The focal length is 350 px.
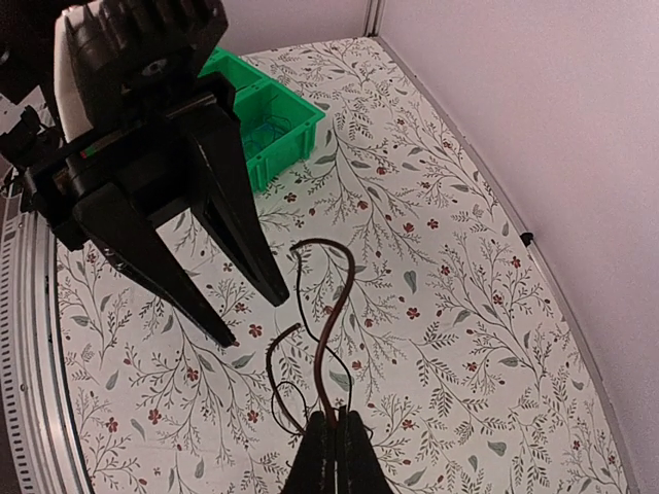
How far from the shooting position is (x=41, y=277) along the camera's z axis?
408 mm

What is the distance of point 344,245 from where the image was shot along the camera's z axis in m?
0.48

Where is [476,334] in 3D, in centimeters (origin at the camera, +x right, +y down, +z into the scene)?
(19.5, 12.1, 43.4)

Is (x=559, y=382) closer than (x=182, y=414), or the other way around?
(x=182, y=414)

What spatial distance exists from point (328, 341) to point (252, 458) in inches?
6.71

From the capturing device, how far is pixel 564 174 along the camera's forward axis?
0.43 m

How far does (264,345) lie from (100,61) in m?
0.39

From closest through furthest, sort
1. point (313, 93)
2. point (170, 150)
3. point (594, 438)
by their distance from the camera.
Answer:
point (170, 150)
point (594, 438)
point (313, 93)

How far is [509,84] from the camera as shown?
46.8 centimetres

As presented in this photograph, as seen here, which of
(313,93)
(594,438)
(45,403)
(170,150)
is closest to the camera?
(170,150)

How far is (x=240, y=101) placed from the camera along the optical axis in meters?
0.48

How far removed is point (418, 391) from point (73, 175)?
0.41 metres

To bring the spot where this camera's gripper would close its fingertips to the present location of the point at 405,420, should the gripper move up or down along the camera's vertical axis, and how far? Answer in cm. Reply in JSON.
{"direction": "down", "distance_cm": 15.8}

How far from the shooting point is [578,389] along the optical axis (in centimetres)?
40.2

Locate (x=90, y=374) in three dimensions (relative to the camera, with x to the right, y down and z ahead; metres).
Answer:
(-0.313, 0.168, 0.361)

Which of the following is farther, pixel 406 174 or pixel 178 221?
pixel 406 174

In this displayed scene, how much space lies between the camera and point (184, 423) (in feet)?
1.16

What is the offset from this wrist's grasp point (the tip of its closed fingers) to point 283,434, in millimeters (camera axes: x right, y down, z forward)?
(-56, 166, 268)

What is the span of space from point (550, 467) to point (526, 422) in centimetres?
8.4

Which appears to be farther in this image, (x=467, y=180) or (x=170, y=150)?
(x=467, y=180)

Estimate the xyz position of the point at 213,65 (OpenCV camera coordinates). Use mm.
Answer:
(-203, -310, 530)

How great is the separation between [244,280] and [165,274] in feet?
1.07

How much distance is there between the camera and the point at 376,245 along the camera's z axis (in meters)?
0.48

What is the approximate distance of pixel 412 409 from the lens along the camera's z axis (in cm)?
38.5

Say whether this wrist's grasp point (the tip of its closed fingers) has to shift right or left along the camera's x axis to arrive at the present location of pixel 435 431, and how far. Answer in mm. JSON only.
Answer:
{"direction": "right", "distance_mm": 125}

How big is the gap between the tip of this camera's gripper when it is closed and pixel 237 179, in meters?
0.10

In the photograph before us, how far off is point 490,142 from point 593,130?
0.21 metres
